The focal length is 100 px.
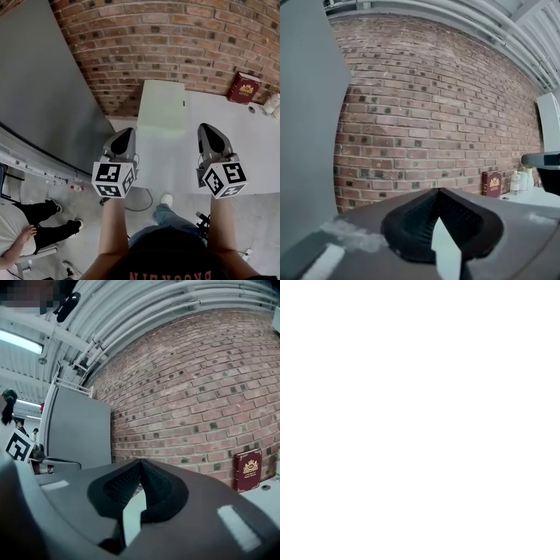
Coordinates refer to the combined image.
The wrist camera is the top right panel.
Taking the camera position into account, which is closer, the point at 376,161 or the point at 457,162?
the point at 376,161

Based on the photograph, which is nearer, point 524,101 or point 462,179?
point 462,179

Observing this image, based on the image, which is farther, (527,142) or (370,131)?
(527,142)

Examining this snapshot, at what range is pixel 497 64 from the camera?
78.3cm

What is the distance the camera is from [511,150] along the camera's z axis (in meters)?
0.681

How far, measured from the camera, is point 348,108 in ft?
1.701

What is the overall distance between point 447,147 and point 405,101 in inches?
14.92

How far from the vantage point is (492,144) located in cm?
64.7

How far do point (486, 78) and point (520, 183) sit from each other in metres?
0.977

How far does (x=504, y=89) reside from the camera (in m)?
0.747

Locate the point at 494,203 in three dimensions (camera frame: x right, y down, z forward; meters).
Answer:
(0.057, 0.052, 0.060)

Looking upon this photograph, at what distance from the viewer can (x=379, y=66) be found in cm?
56.6

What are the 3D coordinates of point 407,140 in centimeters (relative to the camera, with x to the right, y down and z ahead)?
(-7.0, 0.0, 55.5)

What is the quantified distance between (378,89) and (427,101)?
306 mm

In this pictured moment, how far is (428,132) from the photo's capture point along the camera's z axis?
1.897 feet

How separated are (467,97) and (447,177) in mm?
576

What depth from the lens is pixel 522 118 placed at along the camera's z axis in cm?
75.9
